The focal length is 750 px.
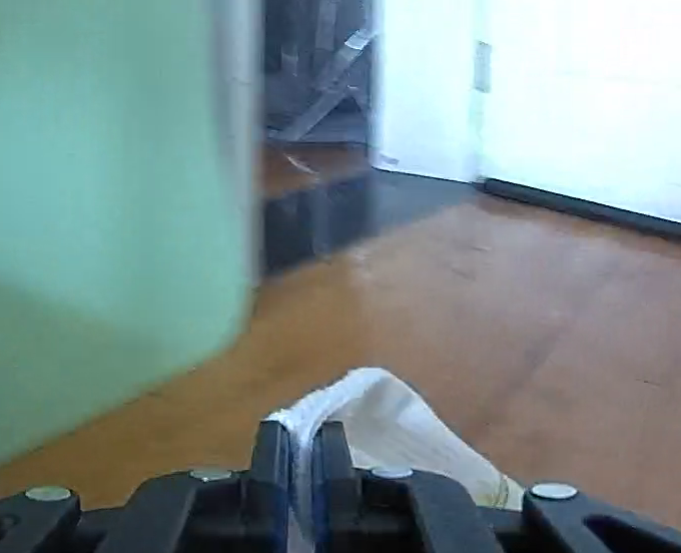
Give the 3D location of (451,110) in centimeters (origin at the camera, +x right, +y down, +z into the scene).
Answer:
(21.8, -32.4, 143.5)

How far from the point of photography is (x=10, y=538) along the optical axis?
0.268 feet

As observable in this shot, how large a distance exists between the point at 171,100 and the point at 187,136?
0.120ft

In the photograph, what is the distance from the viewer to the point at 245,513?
4.18 inches

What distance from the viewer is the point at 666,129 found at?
1.146 m

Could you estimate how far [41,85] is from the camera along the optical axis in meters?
0.495

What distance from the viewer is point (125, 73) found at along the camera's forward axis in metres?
0.559

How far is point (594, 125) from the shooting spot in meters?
1.236

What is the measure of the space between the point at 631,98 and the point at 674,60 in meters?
0.103

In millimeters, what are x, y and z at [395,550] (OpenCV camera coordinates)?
(8, 40, 104)

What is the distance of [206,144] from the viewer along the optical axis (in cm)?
64.9

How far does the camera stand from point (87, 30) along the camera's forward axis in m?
0.522

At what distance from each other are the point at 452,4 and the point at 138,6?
0.961 metres

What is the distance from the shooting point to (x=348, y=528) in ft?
0.346

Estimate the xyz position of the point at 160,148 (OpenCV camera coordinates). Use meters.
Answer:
(-0.147, -0.106, 0.602)
